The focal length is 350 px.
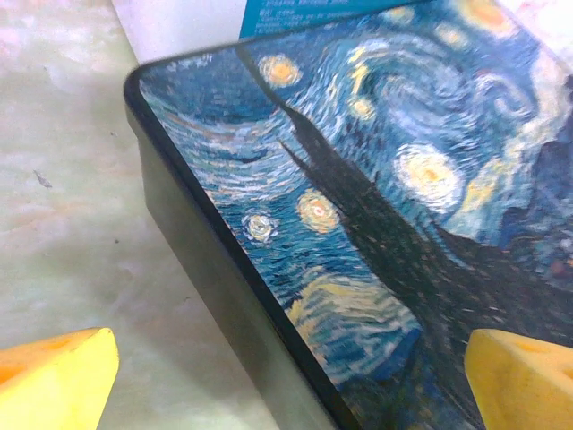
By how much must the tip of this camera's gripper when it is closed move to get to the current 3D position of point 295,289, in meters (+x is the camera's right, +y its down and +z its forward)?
(0.002, -0.008, 0.009)

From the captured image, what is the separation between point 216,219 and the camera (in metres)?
0.107

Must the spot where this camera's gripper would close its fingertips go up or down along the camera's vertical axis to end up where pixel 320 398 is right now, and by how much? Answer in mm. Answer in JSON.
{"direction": "down", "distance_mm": 19}

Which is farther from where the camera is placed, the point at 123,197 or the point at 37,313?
the point at 123,197

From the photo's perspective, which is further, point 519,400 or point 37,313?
point 37,313

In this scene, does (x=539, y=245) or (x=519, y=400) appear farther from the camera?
(x=539, y=245)

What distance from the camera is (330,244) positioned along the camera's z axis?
0.114 m

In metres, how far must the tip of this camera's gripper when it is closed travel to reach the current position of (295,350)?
0.008

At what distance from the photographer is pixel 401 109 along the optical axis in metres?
0.152

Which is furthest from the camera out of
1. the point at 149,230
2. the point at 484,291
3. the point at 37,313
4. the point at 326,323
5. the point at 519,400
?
the point at 149,230

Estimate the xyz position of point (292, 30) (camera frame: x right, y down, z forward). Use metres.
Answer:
(0.003, -0.082, 0.155)

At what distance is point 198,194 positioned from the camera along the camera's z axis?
10.9cm

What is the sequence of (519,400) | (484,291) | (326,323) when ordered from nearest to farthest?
(519,400) < (326,323) < (484,291)

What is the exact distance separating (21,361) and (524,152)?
0.200m

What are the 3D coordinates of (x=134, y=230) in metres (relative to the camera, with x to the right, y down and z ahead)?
(-0.079, 0.008, 0.183)

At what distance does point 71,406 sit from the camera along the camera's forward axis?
7.7cm

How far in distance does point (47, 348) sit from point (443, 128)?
0.526ft

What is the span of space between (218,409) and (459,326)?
0.367ft

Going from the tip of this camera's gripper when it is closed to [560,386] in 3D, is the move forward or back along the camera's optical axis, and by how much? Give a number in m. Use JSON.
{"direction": "back", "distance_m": 0.032}

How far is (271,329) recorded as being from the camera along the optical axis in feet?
0.324

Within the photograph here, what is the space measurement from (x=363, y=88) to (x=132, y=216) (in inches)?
5.21

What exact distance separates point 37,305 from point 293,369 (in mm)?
128

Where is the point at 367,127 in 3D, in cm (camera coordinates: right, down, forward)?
(3.3, -3.5, 14.2)

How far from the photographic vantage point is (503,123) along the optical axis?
170 mm

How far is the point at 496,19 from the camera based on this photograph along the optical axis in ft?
0.697

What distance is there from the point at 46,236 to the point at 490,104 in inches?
8.97

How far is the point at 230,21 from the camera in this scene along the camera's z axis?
17.3 cm
